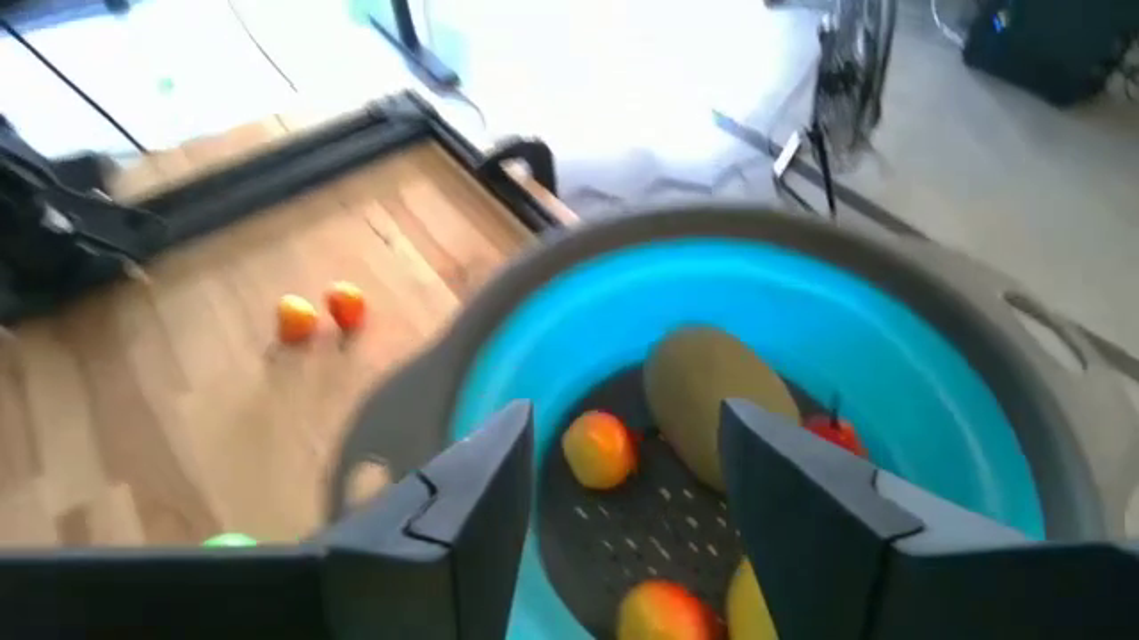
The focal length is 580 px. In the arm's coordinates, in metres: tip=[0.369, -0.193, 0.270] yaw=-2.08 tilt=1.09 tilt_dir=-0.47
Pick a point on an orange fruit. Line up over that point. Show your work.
Orange fruit: pixel (298, 317)
Going straight down, the gripper lands at: (637, 595)
Gap right in the image ≈ -0.254 m
Gap up in the image ≈ 0.245 m
Image right, in the arm's axes = (cos(yaw), sin(yaw)) = (cos(-2.08), sin(-2.08)) = (-0.487, -0.873)
Image up, in the arm's axes = (-sin(yaw), cos(yaw)) = (0.873, -0.487)
Move = gap right * image right + gap up * image up = -0.254 * (-0.487, -0.873) + 0.245 * (0.873, -0.487) = (0.338, 0.102) m
New position = tip + move = (0.369, -0.193) + (0.338, 0.102) = (0.707, -0.091) m
Length of the move = sqrt(0.338^2 + 0.102^2) = 0.353 m
Already lined up (within 0.02 m)? 0.353 >= 0.02, so no
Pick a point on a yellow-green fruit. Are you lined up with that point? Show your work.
Yellow-green fruit: pixel (705, 370)
Going straight down, the gripper lands at: (637, 595)
Gap right in the image ≈ 0.030 m
Gap up in the image ≈ 0.073 m
Image right, in the arm's axes = (cos(yaw), sin(yaw)) = (cos(-2.08), sin(-2.08)) = (-0.487, -0.873)
Image up, in the arm's axes = (-sin(yaw), cos(yaw)) = (0.873, -0.487)
Move = gap right * image right + gap up * image up = 0.030 * (-0.487, -0.873) + 0.073 * (0.873, -0.487) = (0.049, -0.062) m
New position = tip + move = (0.369, -0.193) + (0.049, -0.062) = (0.418, -0.255) m
Length of the move = sqrt(0.049^2 + (-0.062)^2) = 0.079 m
Lined up (within 0.02 m)? 0.079 >= 0.02, so no
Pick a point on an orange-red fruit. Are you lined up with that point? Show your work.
Orange-red fruit: pixel (598, 447)
Going straight down, the gripper lands at: (637, 595)
Gap right in the image ≈ -0.011 m
Gap up in the image ≈ 0.055 m
Image right, in the arm's axes = (cos(yaw), sin(yaw)) = (cos(-2.08), sin(-2.08)) = (-0.487, -0.873)
Image up, in the arm's axes = (-sin(yaw), cos(yaw)) = (0.873, -0.487)
Move = gap right * image right + gap up * image up = -0.011 * (-0.487, -0.873) + 0.055 * (0.873, -0.487) = (0.053, -0.017) m
New position = tip + move = (0.369, -0.193) + (0.053, -0.017) = (0.422, -0.210) m
Length of the move = sqrt(0.053^2 + (-0.017)^2) = 0.056 m
Lined up (within 0.02 m)? 0.056 >= 0.02, so no
